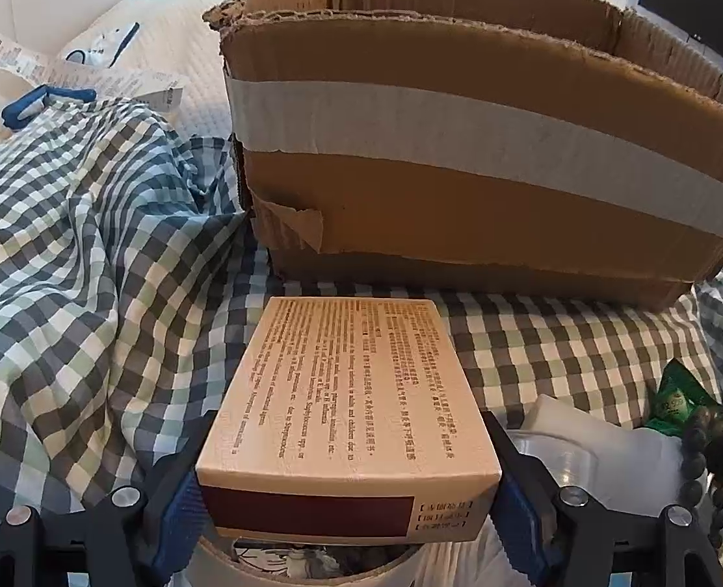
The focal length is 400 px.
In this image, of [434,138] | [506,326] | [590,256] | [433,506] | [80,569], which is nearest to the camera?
[80,569]

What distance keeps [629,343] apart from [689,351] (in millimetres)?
59

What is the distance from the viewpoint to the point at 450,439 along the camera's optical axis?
0.089 metres

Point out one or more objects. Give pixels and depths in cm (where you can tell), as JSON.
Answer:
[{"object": "open cardboard box", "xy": [494, 129], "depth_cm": 12.5}, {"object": "checked cloth", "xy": [6, 291]}, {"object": "beige medicine box", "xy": [354, 408], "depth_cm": 9.9}]

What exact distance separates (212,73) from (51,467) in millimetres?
407

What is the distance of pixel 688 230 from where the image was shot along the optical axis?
0.147 meters

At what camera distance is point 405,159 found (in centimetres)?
13.8

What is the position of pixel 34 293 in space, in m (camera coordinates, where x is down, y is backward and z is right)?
(-0.002, -0.127, -0.136)

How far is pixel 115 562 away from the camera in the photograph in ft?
0.154

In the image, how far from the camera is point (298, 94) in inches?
4.68

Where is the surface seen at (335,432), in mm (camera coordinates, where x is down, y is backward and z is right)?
(33, -90, -6)

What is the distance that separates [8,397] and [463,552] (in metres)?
0.166

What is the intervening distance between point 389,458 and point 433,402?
2.4cm

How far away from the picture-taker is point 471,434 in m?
0.090

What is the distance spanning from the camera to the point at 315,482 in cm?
7.6

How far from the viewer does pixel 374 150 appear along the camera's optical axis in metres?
0.135

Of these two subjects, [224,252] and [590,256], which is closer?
[590,256]

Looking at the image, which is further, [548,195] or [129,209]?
[129,209]
